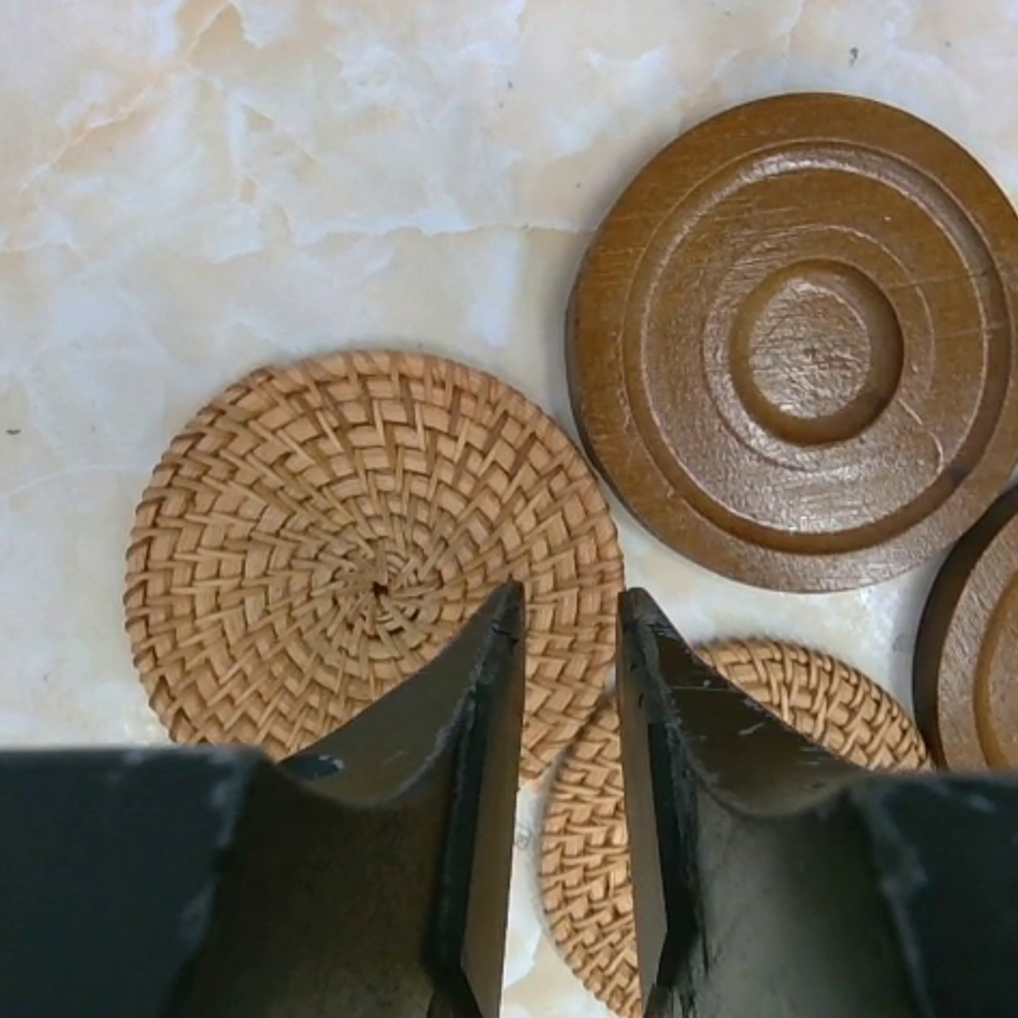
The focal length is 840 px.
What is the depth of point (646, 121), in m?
0.186
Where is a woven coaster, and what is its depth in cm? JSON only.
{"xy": [341, 547], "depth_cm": 18.1}
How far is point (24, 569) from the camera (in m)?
0.179
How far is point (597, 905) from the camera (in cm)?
19.6
